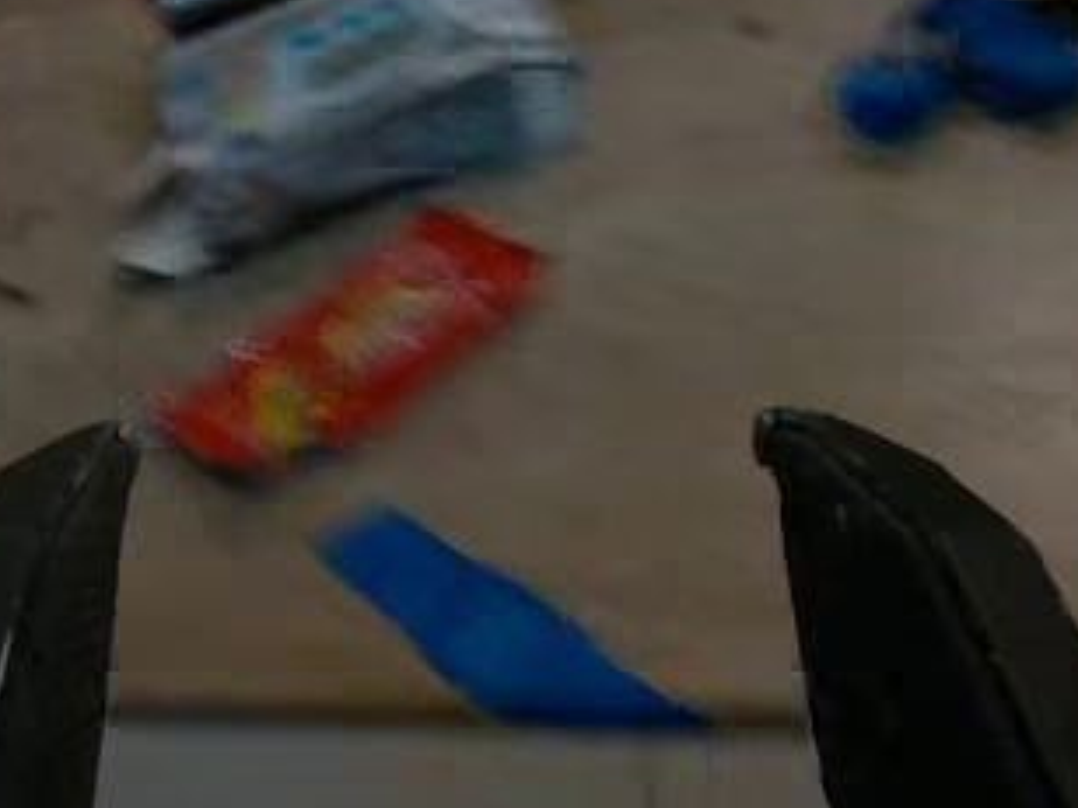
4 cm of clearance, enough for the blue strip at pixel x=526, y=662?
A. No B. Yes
B

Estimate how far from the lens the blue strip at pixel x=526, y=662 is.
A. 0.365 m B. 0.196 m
B

